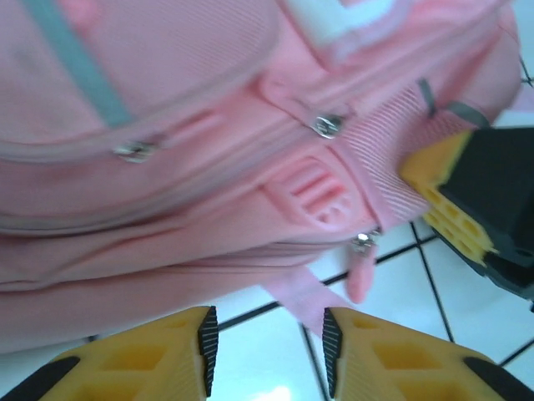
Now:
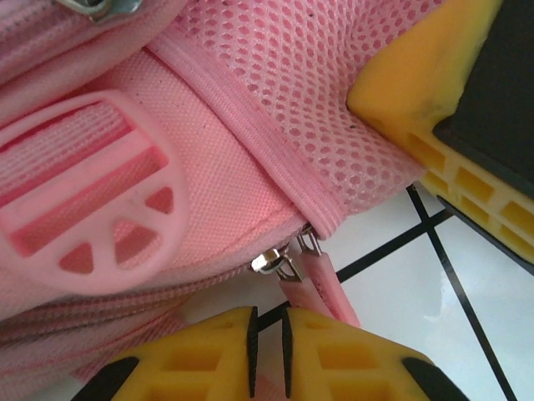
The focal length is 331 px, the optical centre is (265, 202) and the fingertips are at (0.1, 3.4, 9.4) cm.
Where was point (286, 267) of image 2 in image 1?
[363, 247]
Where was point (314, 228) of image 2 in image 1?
[380, 228]
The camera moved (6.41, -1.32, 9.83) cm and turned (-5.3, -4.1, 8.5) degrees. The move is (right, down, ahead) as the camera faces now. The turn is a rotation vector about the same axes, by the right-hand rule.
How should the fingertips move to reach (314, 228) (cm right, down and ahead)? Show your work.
Match in image 1: (380, 228)
Lens distortion: small
Corrected for the turn = (380, 228) rotated by (5.3, 4.1, -8.5) degrees = (408, 178)
Parallax in x = 408 − 314 = 94 px
Pixels from centre = 408 − 265 = 143 px
Depth = (focal length × move right − pixels from centre × move ahead) ÷ parallax = (331 × 6.41 − 143 × 9.83) ÷ 94 = (2121.71 − 1405.69) ÷ 94 = 716.02 ÷ 94 = 7.6 cm
Right of the camera = (x − centre x) × depth ÷ focal length = (314 − 265) × 7.6 ÷ 331 = 1.1 cm
Down from the camera = (y − centre y) × depth ÷ focal length = (228 − 202) × 7.6 ÷ 331 = 0.6 cm
From the fingertips = (right, down, depth) − fingertips = (1.1, 0.6, 7.6) − (0.1, 3.4, 9.4) = (1.0, -2.8, -1.8) cm
Between the fingers? no
